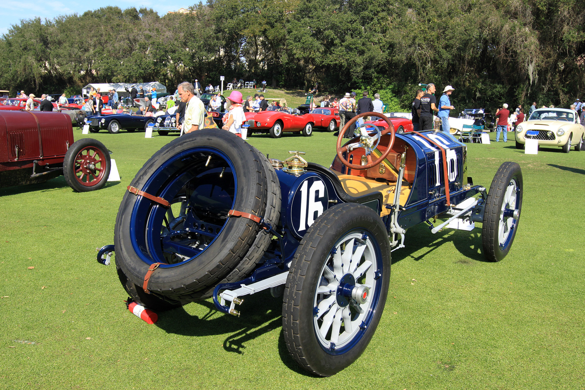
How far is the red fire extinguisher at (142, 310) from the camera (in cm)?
304.5
